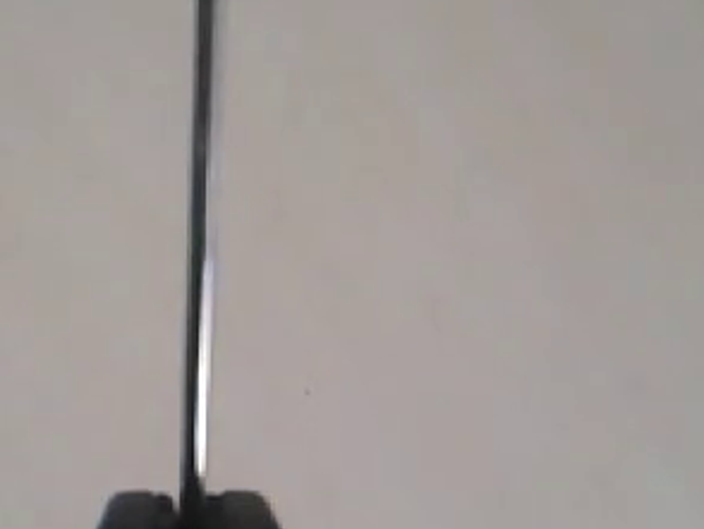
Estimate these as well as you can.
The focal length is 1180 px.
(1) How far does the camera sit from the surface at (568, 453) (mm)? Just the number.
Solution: 415
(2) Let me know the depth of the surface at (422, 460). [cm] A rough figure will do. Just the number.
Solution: 38
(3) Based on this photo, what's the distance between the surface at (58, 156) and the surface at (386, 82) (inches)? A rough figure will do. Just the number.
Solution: 5
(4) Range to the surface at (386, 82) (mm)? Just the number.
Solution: 382
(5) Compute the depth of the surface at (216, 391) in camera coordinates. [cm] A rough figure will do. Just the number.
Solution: 34
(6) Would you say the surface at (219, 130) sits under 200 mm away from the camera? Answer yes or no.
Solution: No.
